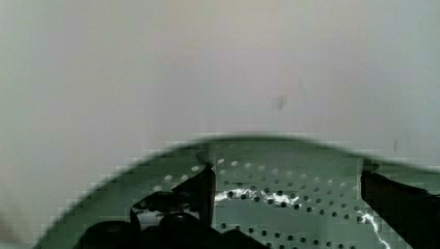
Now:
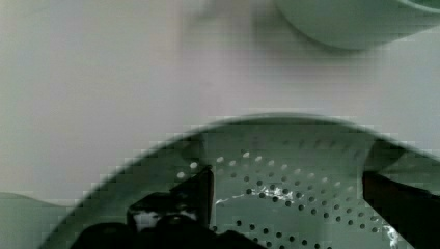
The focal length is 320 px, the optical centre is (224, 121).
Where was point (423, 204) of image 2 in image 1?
on the gripper
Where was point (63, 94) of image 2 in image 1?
out of view
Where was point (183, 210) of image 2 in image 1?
on the gripper
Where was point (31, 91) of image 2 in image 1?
out of view
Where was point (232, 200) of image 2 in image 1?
moved
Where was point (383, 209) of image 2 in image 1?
on the gripper
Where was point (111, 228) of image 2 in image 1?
on the gripper
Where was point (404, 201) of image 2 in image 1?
on the gripper
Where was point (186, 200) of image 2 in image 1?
on the gripper
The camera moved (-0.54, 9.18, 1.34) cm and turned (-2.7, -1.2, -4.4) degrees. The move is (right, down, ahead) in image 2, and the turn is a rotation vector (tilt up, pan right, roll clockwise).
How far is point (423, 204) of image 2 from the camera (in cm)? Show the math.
Match in image 1: it moves with the camera, so can't triangulate
Depth: about 12.2 cm
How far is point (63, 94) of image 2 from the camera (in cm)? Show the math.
Match in image 1: out of view, so can't triangulate
Depth: about 18.8 cm
